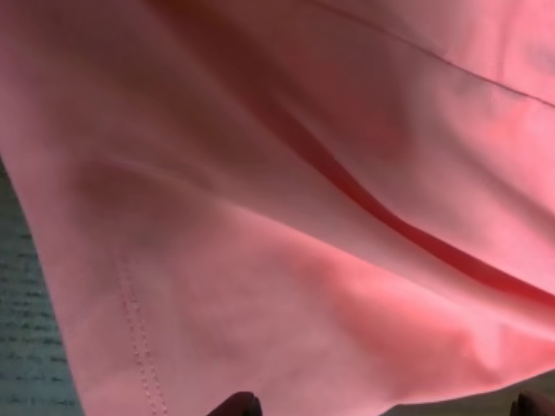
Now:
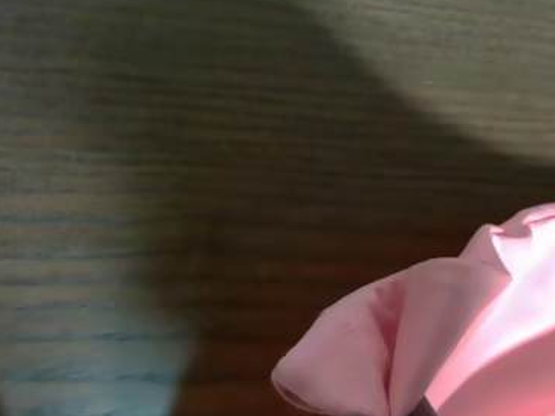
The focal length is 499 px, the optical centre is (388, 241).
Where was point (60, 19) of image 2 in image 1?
out of view
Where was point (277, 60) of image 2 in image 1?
out of view
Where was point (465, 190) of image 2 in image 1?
out of view
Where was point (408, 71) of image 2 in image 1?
out of view
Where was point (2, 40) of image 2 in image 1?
out of view
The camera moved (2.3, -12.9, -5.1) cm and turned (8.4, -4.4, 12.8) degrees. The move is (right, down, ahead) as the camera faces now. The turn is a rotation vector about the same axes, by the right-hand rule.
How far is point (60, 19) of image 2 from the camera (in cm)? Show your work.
Match in image 1: out of view, so can't triangulate
Depth by eye: about 17.3 cm
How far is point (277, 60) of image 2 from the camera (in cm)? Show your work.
Match in image 1: out of view, so can't triangulate
Depth by eye: about 19.9 cm
